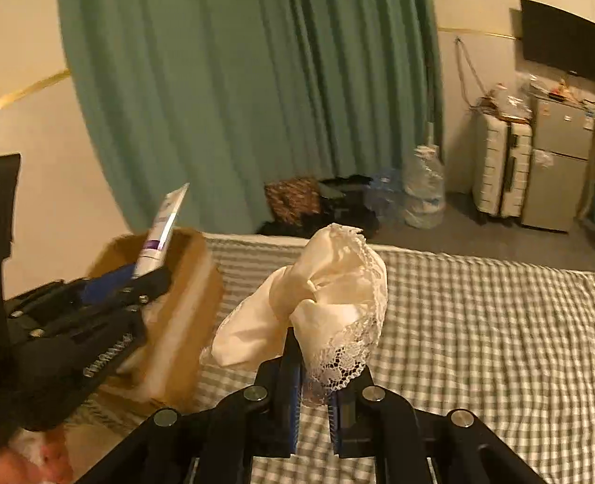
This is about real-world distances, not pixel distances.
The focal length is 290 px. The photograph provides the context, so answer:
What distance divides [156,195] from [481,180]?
5.072 ft

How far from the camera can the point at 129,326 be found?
0.13 metres

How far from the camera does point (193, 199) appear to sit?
3.431 ft

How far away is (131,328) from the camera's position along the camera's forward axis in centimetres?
13.0

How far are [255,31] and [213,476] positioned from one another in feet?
5.43

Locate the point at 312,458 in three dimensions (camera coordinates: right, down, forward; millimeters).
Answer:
(14, 246, 264)

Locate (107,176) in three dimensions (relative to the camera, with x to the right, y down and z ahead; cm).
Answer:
(-59.5, -21.3, 74.8)

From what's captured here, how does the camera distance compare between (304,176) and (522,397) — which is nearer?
(522,397)

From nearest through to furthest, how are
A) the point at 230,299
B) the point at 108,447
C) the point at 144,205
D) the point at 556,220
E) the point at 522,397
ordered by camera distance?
the point at 522,397 < the point at 108,447 < the point at 230,299 < the point at 144,205 < the point at 556,220

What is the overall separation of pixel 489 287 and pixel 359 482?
0.35m

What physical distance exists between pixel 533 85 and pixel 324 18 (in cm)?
132.4

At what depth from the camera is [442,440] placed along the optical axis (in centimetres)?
5.6

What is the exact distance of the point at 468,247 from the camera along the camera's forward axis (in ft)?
4.21

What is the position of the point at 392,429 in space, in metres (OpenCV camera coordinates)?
(0.024, 0.048, 0.061)

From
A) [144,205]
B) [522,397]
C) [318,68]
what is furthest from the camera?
[318,68]

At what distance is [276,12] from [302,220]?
1299mm

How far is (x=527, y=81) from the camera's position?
108.1 centimetres

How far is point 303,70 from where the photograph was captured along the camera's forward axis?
1667mm

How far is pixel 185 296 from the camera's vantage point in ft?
1.29

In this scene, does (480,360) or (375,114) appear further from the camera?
(375,114)

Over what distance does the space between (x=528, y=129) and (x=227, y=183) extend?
147.1cm

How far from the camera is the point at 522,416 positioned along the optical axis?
0.22 m
